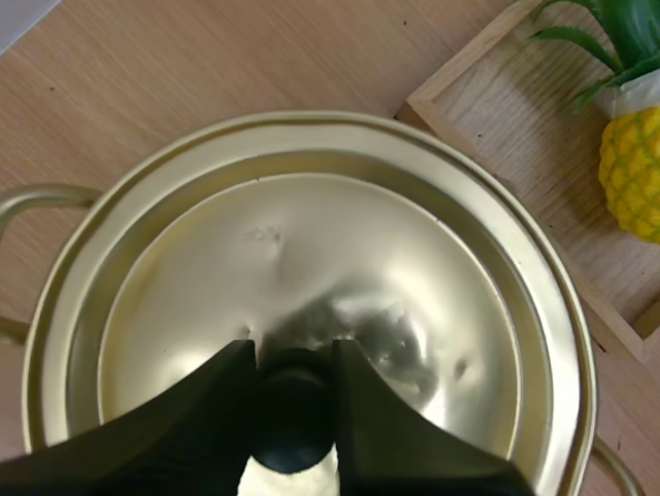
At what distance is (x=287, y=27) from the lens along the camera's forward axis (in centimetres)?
21.1

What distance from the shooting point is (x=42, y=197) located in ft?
0.418

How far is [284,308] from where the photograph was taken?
5.59 inches

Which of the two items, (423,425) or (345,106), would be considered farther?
(345,106)

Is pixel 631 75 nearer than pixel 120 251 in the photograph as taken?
No

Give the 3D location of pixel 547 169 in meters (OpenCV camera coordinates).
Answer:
(0.105, -0.038, 0.205)

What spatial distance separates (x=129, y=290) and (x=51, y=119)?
0.121m

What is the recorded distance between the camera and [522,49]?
0.204m

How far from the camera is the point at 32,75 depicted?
0.208 metres

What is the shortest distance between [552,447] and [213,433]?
105mm

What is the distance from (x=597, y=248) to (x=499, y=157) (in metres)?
0.065

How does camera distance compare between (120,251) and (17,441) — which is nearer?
(120,251)

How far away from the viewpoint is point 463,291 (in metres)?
0.140

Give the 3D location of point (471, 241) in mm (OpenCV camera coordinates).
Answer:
(46, -2, 138)

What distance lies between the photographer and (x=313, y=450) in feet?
0.380

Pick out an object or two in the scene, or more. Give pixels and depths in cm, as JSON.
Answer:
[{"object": "lid", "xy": [344, 240], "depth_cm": 14.1}, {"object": "knob", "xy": [294, 424], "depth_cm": 11.7}]

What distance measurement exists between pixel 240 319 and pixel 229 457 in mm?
46

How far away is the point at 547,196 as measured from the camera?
0.674 ft
